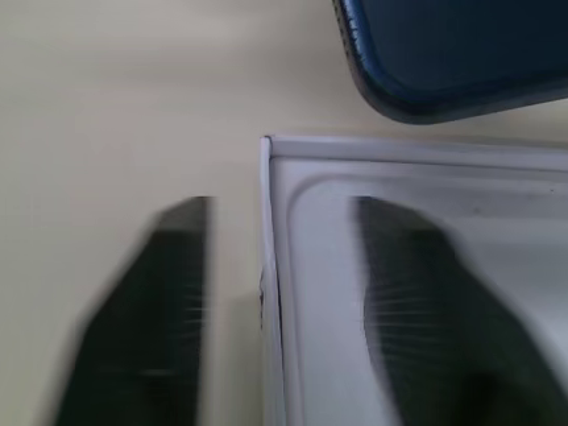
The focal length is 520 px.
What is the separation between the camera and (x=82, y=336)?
6.9cm

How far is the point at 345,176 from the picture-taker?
0.438 feet

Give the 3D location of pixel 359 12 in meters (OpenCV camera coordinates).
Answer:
(0.013, -0.034, 0.088)

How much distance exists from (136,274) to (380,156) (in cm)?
8.3

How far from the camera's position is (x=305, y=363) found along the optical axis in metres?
0.106

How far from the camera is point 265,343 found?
0.108 m

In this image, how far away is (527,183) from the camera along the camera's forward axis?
0.145 m

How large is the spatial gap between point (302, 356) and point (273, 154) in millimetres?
52

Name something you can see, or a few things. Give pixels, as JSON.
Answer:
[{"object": "moulded tray insert", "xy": [506, 298]}]

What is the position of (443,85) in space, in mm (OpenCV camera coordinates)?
(26, -21, 85)

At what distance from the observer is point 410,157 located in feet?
0.457

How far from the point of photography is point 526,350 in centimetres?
6.9

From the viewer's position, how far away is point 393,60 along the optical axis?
86mm

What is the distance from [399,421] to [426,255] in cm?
2.3
